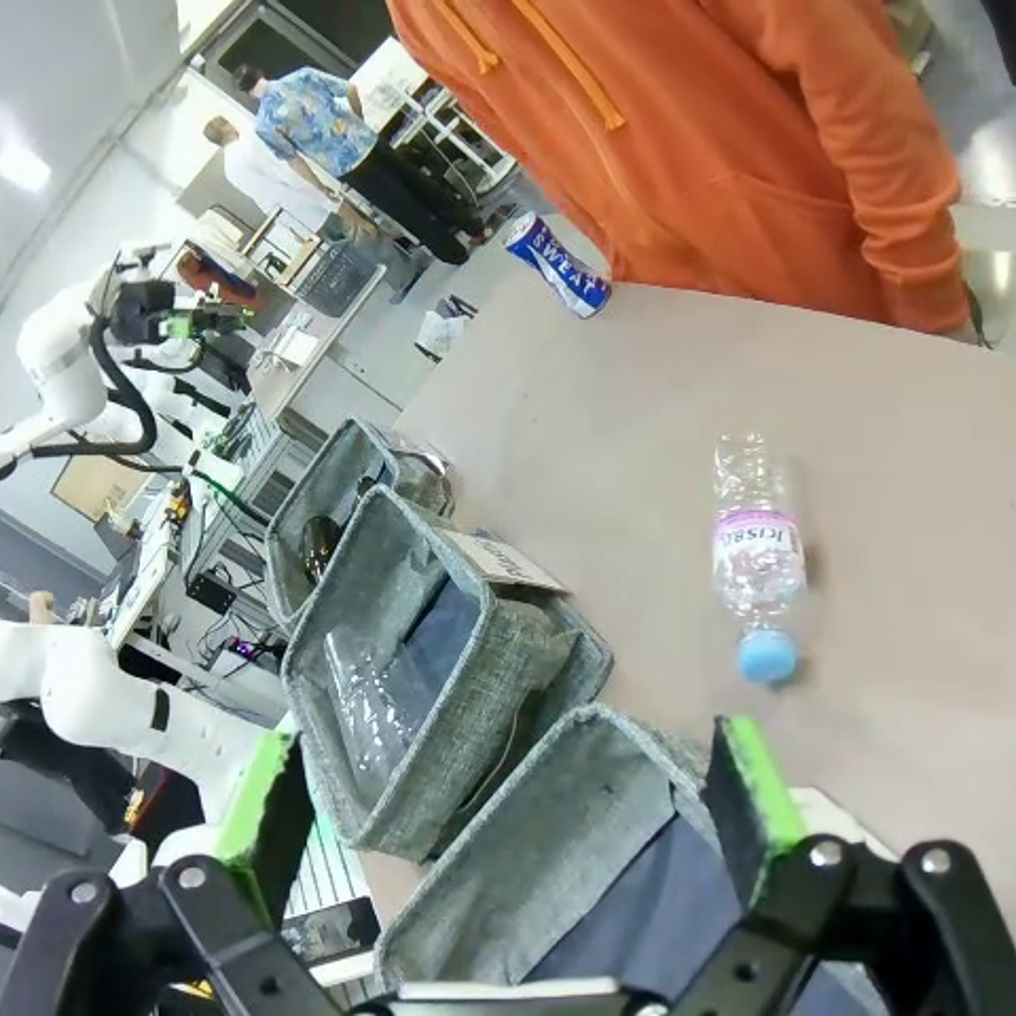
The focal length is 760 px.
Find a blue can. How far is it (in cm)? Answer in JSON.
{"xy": [555, 265], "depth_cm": 80.6}
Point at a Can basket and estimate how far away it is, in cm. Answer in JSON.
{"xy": [515, 813], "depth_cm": 41.4}
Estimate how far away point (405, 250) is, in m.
4.679
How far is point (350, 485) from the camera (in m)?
1.064
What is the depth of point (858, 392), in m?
0.479
